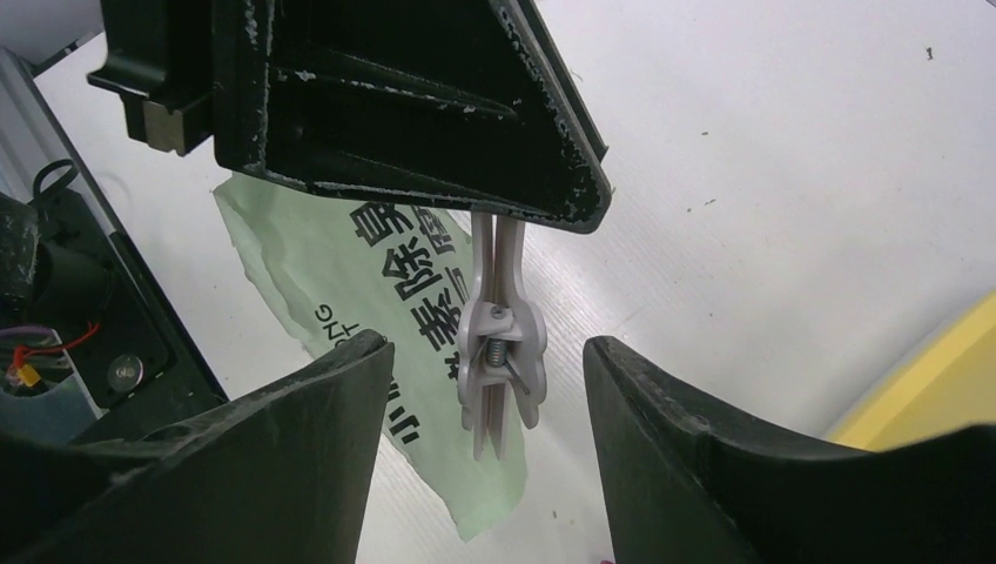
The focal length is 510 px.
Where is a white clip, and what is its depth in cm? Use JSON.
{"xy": [503, 328], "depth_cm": 15.4}
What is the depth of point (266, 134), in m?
0.098
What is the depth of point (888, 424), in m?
0.280
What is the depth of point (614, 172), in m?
0.418
